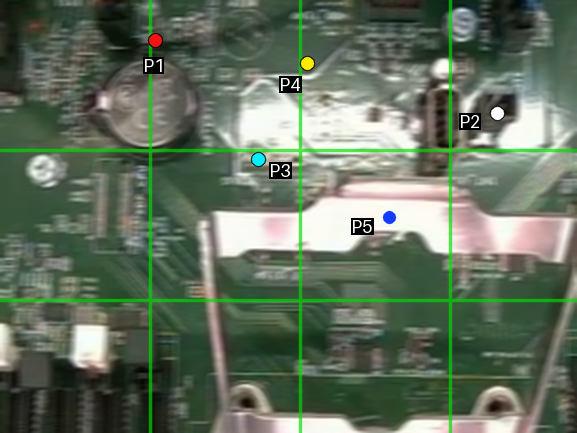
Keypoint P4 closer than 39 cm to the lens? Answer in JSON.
{"value": true}
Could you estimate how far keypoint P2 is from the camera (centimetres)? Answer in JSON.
{"value_cm": 16.5}
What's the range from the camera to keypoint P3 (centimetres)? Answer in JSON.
{"value_cm": 17.2}
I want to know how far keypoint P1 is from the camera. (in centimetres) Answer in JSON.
{"value_cm": 17.9}
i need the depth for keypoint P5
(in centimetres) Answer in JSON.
{"value_cm": 16.5}
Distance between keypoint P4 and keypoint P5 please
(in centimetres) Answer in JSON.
{"value_cm": 4.1}
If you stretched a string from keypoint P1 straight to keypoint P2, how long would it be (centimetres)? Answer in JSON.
{"value_cm": 8.0}
